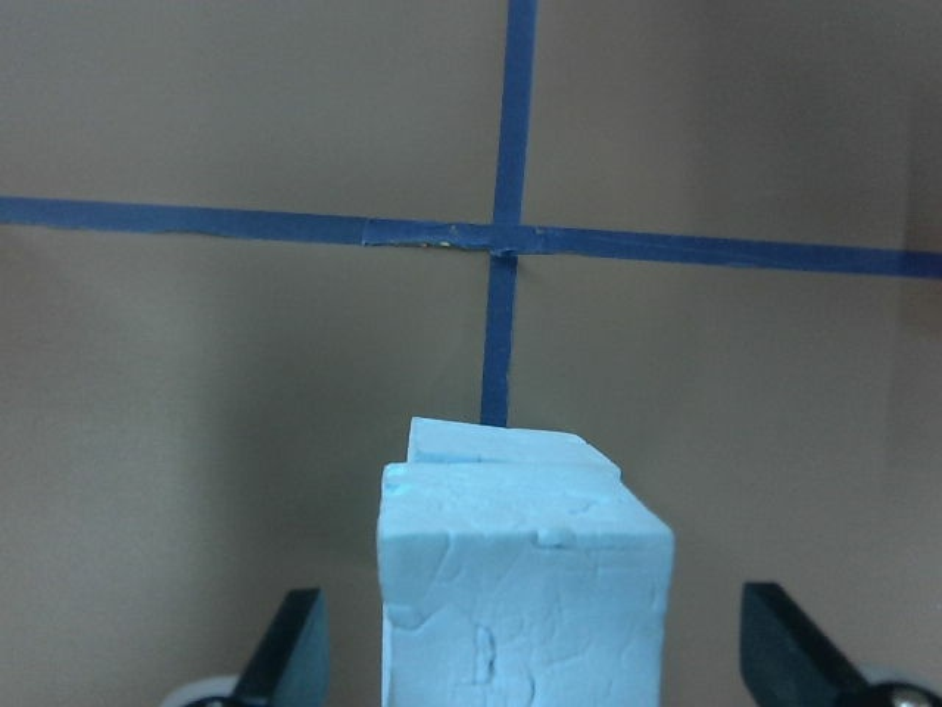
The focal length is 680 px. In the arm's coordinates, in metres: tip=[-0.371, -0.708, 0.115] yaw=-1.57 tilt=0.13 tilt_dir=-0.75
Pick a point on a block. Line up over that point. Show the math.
Block: at (524, 573)
Spot straight below the gripper: (520, 582)
Offset right in the picture ≈ 0.001 m
Offset up in the picture ≈ 0.002 m
Picture right, in the arm's axes = (cos(yaw), sin(yaw)) = (cos(-1.57), sin(-1.57)) = (0.001, -1.000)
Picture up, in the arm's axes = (-sin(yaw), cos(yaw)) = (1.000, 0.001)
Move = offset right * picture right + offset up * picture up = 0.001 * (0.001, -1.000) + 0.002 * (1.000, 0.001) = (0.002, -0.001) m
Goal = tip + move = (-0.371, -0.708) + (0.002, -0.001) = (-0.369, -0.709) m
Length of the move = sqrt(0.002^2 + (-0.001)^2) = 0.002 m
Lined up before the move (within 0.02 m)? 0.002 < 0.02, so yes
